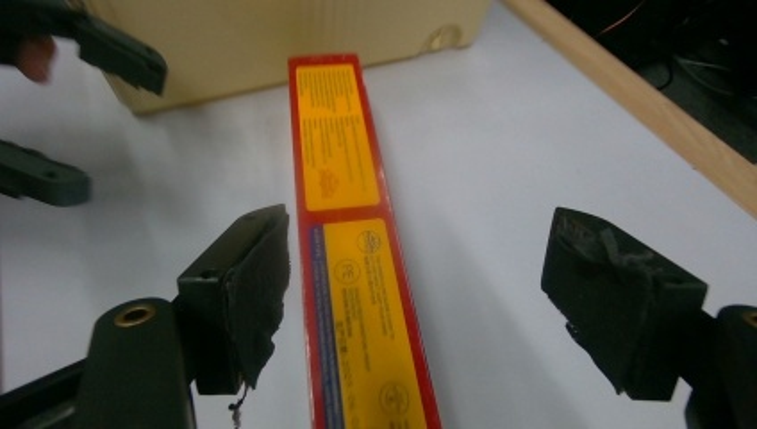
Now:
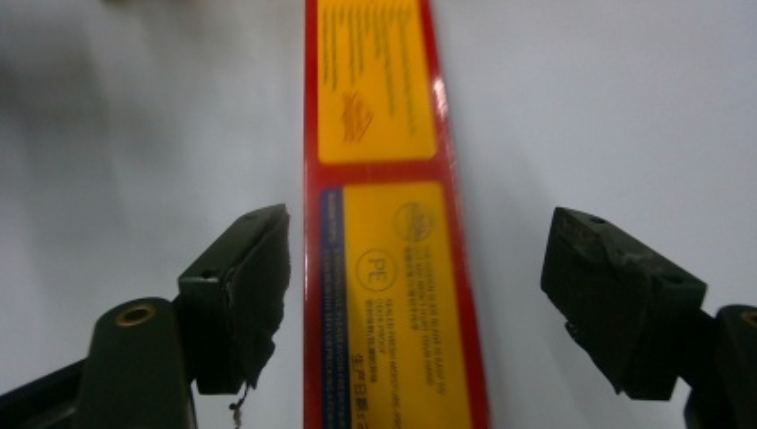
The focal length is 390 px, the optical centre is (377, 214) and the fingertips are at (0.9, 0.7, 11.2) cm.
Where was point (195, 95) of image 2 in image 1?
[208, 177]
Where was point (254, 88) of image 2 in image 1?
[251, 171]
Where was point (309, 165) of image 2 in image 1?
[300, 211]
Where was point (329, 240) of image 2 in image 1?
[316, 255]
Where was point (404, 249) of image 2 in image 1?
[364, 258]
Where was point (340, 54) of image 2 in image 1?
[315, 146]
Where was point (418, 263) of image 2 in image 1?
[373, 266]
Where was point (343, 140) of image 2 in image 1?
[321, 196]
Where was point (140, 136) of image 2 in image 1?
[168, 206]
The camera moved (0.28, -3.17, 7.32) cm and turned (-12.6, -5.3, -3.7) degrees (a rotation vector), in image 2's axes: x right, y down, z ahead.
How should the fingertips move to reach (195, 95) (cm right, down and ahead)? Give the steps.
In image 1: (208, 177)
Lens distortion: small
Without the rotation = (208, 177) rotated by (12.6, 5.3, 3.7) degrees = (248, 80)
Disparity in x = 248 - 195 = 53 px
Pixels from centre = 248 - 377 = -129 px
Depth = (focal length * move right - pixels from centre * move ahead) / disparity = (390 * 0.28 - (-129) * 7.32) / 53 = (109.2 - (-944.28)) / 53 = 1053.48 / 53 = 19.9 cm
Right of the camera = (x - centre x) * depth / focal length = (195 - 377) * 19.9 / 390 = -9.3 cm
Down from the camera = (y - centre y) * depth / focal length = (95 - 214) * 19.9 / 390 = -6.1 cm
Offset = (right, down, depth) - fingertips = (-9.3, -6.1, 19.9) - (0.9, 0.7, 11.2) = (-10.2, -6.8, 8.7) cm
Would the fingertips close on that exact spot? no
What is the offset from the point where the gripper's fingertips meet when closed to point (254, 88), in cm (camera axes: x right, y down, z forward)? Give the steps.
In image 1: (251, 171)
Lens distortion: small
Without the rotation = (251, 171) rotated by (12.6, 5.3, 3.7) degrees = (290, 76)
Disparity in x = 290 - 254 = 36 px
Pixels from centre = 290 - 377 = -87 px
Depth = (focal length * move right - pixels from centre * move ahead) / disparity = (390 * 0.28 - (-87) * 7.32) / 36 = (109.2 - (-636.84)) / 36 = 746.04 / 36 = 20.7 cm
Right of the camera = (x - centre x) * depth / focal length = (254 - 377) * 20.7 / 390 = -6.5 cm
Down from the camera = (y - centre y) * depth / focal length = (88 - 214) * 20.7 / 390 = -6.7 cm
Offset = (right, down, depth) - fingertips = (-6.5, -6.7, 20.7) - (0.9, 0.7, 11.2) = (-7.4, -7.4, 9.5) cm
Would the fingertips close on that exact spot? no
